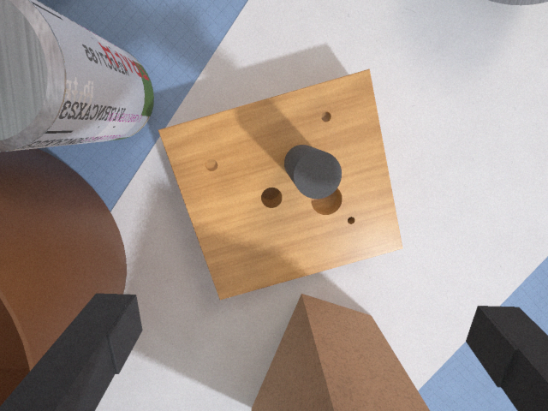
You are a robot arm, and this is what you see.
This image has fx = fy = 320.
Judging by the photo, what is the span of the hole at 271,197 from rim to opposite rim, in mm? 15mm
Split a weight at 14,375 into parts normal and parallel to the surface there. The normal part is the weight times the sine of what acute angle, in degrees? 4°
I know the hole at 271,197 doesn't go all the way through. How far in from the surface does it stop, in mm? 26mm
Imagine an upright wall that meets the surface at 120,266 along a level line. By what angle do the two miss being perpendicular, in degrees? 86°
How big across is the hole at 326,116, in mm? 7mm
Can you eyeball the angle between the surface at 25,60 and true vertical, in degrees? 90°
